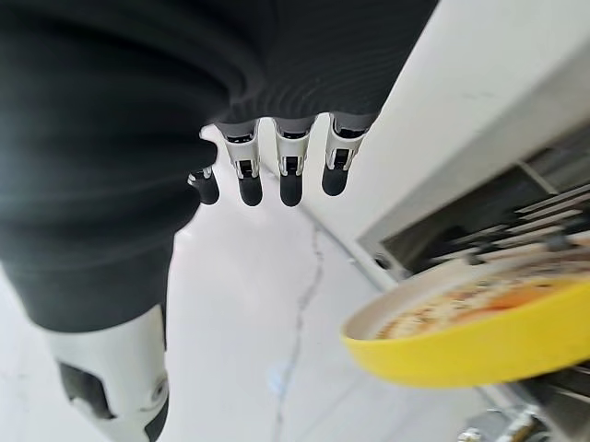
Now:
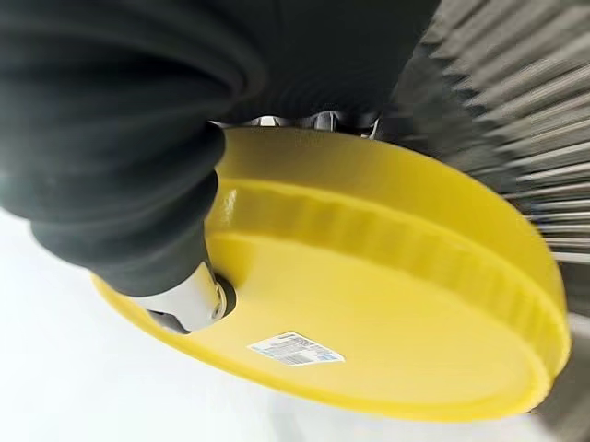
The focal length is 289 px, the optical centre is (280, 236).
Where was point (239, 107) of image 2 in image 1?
on the gripper
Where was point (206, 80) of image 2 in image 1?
on the gripper
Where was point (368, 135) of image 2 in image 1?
on the gripper
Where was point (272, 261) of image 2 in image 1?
out of view
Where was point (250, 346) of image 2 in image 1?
out of view
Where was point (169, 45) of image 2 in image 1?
on the gripper
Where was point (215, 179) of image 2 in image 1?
on the gripper
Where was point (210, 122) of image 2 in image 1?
on the gripper
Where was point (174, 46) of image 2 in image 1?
on the gripper
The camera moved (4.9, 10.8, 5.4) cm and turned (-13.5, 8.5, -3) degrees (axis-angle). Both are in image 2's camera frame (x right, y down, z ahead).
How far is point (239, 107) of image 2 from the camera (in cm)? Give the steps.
Match in image 1: it moves with the camera, so can't triangulate
Depth ~ 7.6 cm
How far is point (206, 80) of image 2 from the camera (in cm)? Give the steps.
Match in image 1: it moves with the camera, so can't triangulate
Depth ~ 4.8 cm
